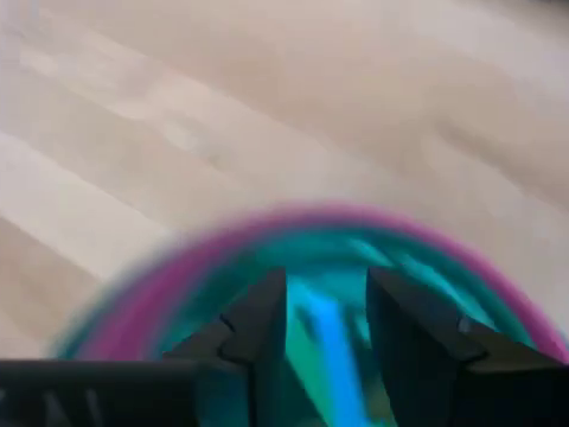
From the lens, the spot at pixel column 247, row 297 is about 8.3 cm away.
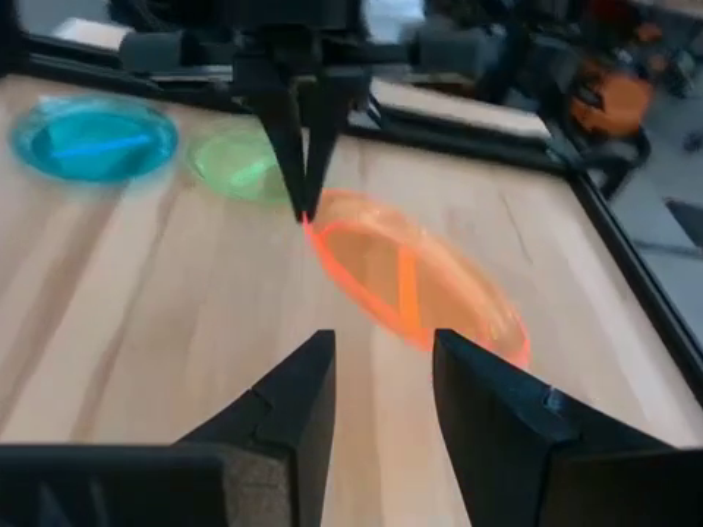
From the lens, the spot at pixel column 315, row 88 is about 25.9 cm away.
